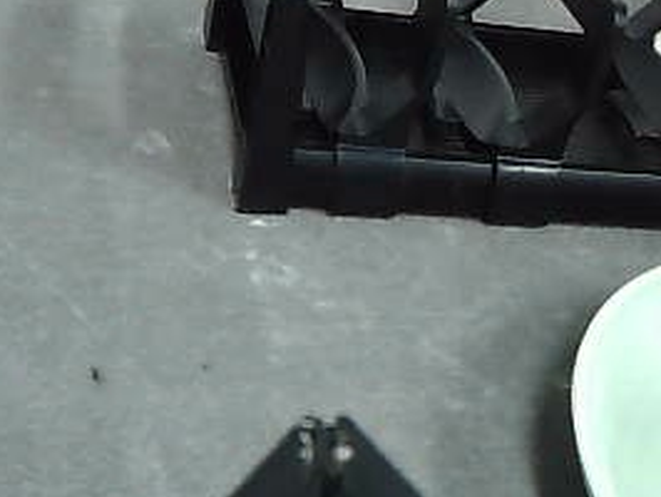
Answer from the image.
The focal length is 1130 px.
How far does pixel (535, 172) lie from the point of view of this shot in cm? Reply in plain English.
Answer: 37.1 cm or so.
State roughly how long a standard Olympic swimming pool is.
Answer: About 50 metres
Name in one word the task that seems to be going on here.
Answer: Manipulation
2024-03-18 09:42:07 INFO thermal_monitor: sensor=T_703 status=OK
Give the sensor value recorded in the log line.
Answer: The sensor value is T_703.
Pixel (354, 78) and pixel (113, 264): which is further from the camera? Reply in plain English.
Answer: My answer is pixel (354, 78).
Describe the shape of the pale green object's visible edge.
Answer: Its visible edge is smoothly curved.
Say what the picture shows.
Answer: A dark gripper points over a grey surface toward a black rack-like object with curved dividers, with part of a pale green rounded object at the right.
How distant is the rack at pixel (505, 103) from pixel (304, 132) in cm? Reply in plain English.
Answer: Around 7.4 cm.
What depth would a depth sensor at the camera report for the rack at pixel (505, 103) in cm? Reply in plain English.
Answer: The rack at pixel (505, 103) sits about 38.6 cm away.
